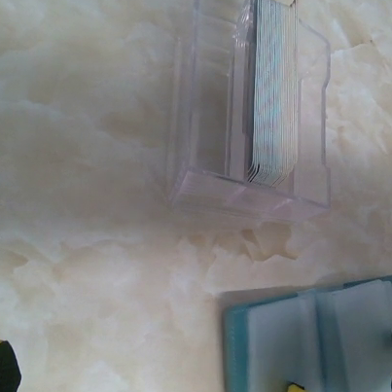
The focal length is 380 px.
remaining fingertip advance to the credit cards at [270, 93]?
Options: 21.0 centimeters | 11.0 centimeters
11.0 centimeters

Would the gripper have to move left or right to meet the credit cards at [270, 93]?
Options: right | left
right

